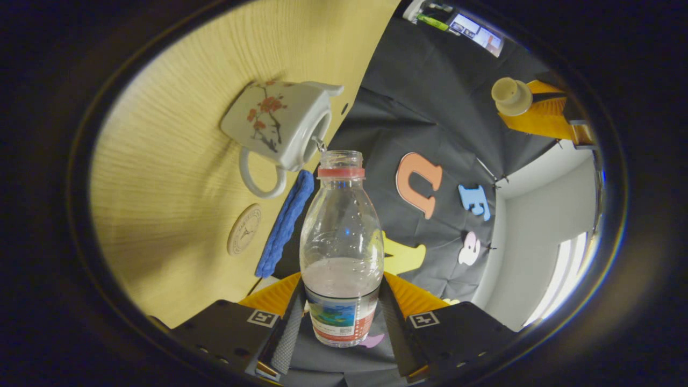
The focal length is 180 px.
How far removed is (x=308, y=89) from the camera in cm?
9.0

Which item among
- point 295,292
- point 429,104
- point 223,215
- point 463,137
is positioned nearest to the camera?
point 295,292

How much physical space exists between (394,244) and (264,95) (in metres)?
0.773

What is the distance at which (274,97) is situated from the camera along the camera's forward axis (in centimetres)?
8.9

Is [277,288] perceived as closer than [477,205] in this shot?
Yes

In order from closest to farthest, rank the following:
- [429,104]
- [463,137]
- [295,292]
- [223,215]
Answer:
[295,292] → [223,215] → [429,104] → [463,137]

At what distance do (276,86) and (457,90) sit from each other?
3.792 feet

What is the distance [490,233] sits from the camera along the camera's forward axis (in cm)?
100.2

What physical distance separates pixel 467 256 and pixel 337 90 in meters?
1.228

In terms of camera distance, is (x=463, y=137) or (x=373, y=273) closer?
(x=373, y=273)

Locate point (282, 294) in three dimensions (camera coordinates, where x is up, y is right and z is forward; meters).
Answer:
(-0.075, -0.043, 0.095)

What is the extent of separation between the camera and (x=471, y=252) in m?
0.886

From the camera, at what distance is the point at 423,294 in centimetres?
8.9

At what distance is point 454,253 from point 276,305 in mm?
1083

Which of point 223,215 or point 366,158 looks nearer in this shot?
point 223,215

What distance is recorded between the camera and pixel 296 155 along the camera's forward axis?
0.106m

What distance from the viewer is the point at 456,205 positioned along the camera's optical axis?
0.916m

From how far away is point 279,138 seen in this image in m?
0.091

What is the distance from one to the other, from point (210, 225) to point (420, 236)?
85.0 centimetres

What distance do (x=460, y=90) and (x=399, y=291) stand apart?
122.7 centimetres

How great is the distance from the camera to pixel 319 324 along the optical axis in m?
0.107

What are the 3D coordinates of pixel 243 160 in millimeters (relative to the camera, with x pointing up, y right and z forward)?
(31, -77, 111)

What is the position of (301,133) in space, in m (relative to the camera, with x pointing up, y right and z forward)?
(0.044, -0.027, 0.095)
